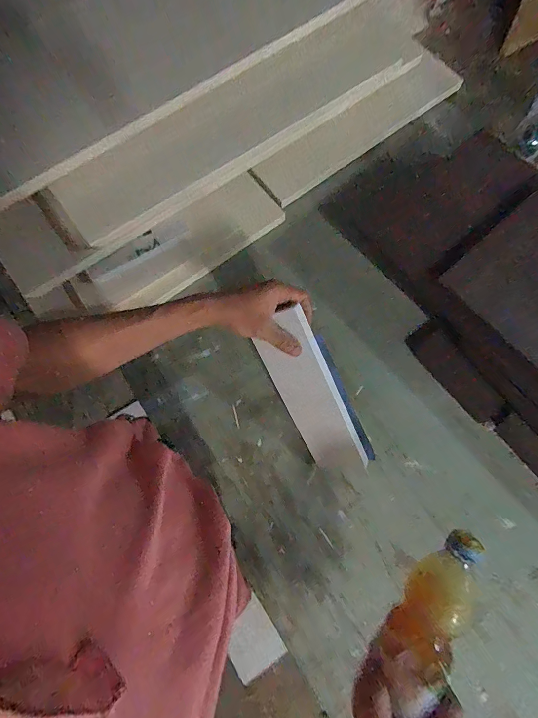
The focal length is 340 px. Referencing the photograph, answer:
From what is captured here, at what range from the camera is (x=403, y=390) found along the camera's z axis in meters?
0.608

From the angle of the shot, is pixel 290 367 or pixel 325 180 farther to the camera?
pixel 325 180

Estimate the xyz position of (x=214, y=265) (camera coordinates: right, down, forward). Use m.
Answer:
(-0.103, -0.179, 0.650)

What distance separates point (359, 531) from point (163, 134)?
73.8cm

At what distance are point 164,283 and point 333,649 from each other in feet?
2.111

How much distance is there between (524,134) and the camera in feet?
1.953

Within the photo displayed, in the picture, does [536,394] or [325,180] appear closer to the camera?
[536,394]

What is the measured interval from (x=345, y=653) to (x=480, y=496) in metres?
0.321

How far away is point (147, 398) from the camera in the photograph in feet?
1.912

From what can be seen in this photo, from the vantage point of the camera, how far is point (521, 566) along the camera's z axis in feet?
1.741

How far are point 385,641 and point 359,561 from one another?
15.8cm

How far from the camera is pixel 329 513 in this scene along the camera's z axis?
0.555 meters

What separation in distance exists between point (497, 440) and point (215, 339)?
0.519 m

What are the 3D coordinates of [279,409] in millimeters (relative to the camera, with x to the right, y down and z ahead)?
(18, 86, 586)

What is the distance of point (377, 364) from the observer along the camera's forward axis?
617 millimetres

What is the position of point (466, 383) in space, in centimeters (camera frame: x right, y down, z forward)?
(35.0, 4.3, 60.3)

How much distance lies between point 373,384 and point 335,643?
0.397 metres

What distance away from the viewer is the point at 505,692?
0.504 m

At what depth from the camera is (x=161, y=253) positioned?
0.614 meters

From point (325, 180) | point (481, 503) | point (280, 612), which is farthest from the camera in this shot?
point (325, 180)

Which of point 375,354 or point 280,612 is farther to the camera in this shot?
point 375,354

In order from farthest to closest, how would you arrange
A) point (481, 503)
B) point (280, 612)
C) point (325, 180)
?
point (325, 180) → point (481, 503) → point (280, 612)

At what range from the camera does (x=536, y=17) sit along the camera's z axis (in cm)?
66.8
